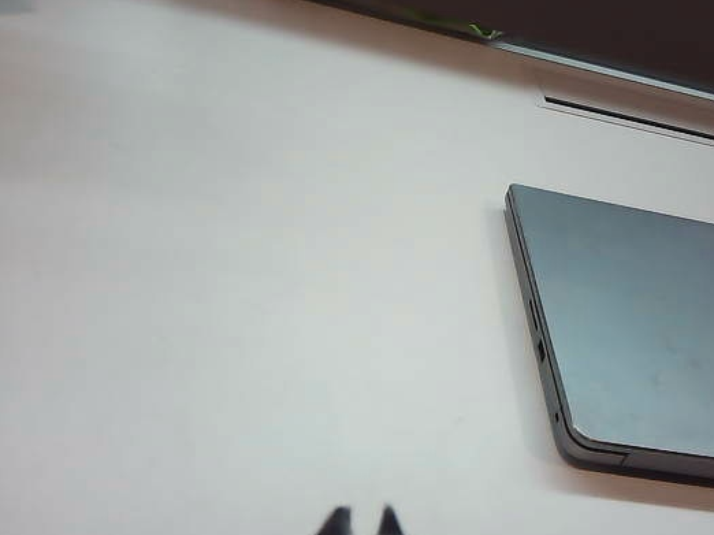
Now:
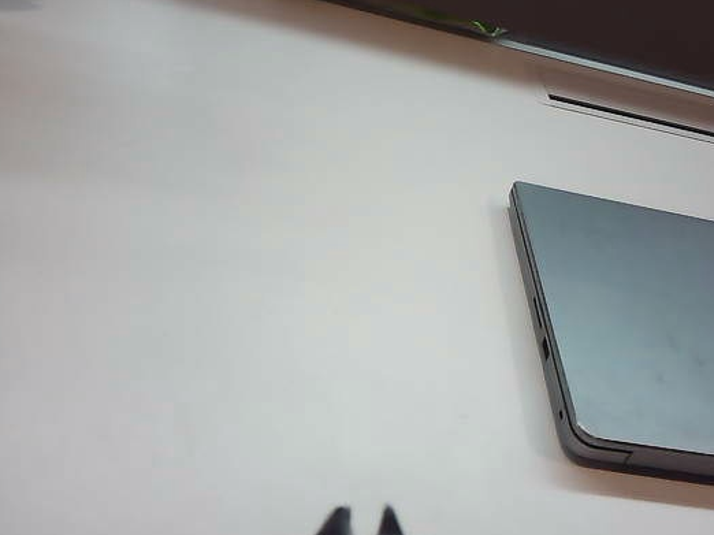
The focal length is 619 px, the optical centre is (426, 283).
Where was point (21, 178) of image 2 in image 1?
[16, 181]
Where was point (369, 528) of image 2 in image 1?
[369, 529]
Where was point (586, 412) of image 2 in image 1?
[582, 414]
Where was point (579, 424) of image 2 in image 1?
[575, 426]
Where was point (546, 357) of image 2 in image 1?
[542, 359]
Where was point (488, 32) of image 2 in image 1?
[485, 34]
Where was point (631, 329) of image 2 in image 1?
[627, 331]
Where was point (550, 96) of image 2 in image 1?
[546, 98]
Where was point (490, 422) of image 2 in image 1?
[486, 424]
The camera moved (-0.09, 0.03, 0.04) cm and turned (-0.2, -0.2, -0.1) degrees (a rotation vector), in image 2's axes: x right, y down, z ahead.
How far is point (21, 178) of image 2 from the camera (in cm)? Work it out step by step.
Same point in image 1: (16, 181)
Lens distortion: small
With the camera's turn undone = (16, 181) rotated by (0.2, 0.2, 0.1) degrees = (19, 178)
Parallax in x = 19 - 21 = -2 px, too small to triangulate
Depth ≈ 34.8 cm
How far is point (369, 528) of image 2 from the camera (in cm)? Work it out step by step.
Same point in image 1: (369, 529)
Lens distortion: small
With the camera's turn undone = (369, 529) rotated by (0.2, 0.2, 0.1) degrees = (371, 526)
Parallax in x = 371 - 369 = 2 px, too small to triangulate
Depth ≈ 23.9 cm
